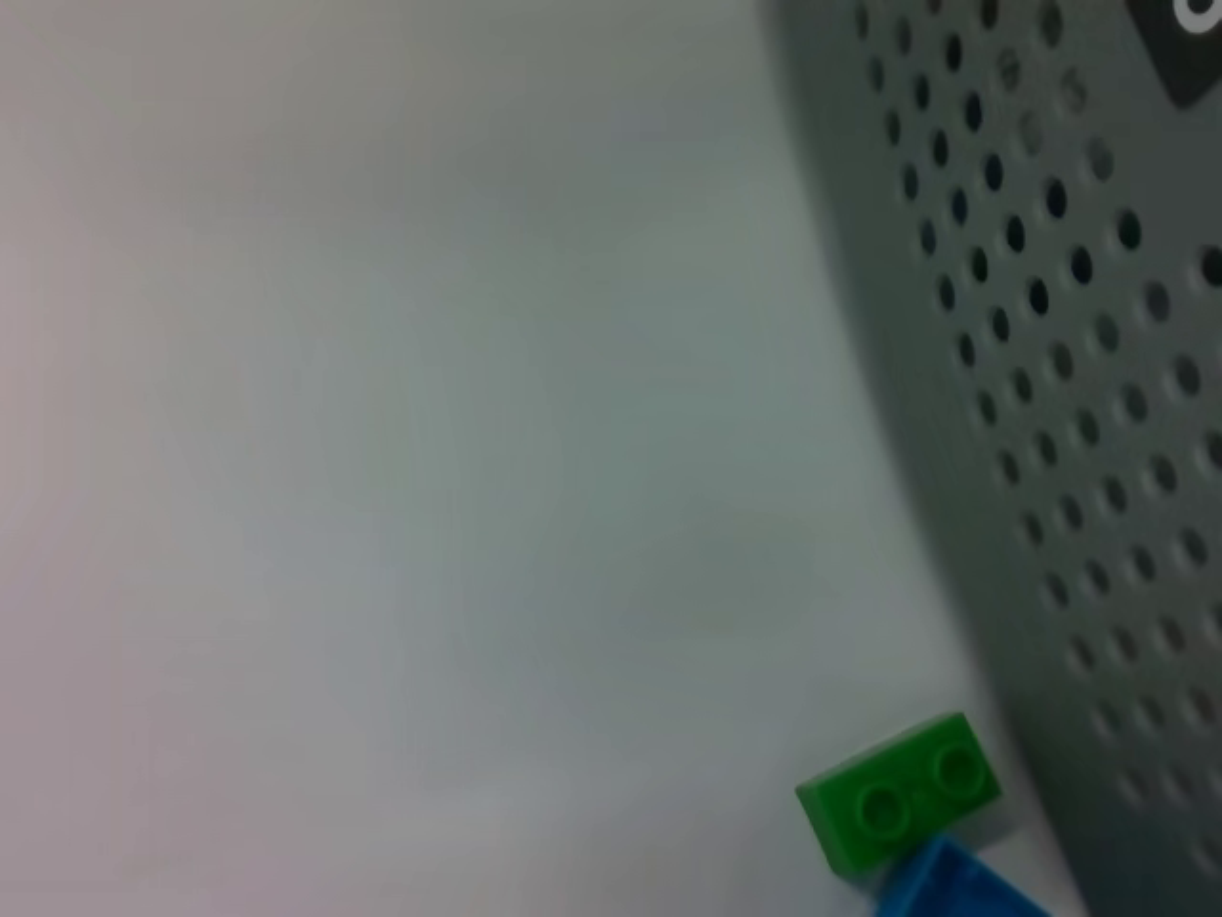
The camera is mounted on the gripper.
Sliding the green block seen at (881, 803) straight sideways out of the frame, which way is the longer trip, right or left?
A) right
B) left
B)
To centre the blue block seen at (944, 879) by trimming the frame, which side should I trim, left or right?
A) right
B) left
B)
